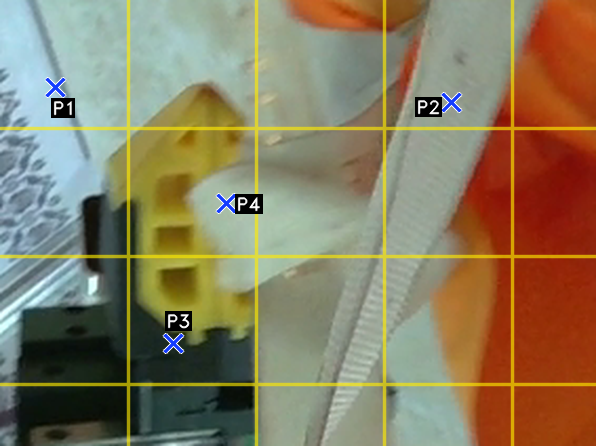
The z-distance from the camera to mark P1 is 67.0 cm.
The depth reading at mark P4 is 16.4 cm.
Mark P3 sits 20.8 cm from the camera.
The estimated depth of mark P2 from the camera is 8.6 cm.
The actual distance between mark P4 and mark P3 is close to 5.8 cm.
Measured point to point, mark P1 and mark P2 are 63.0 cm apart.
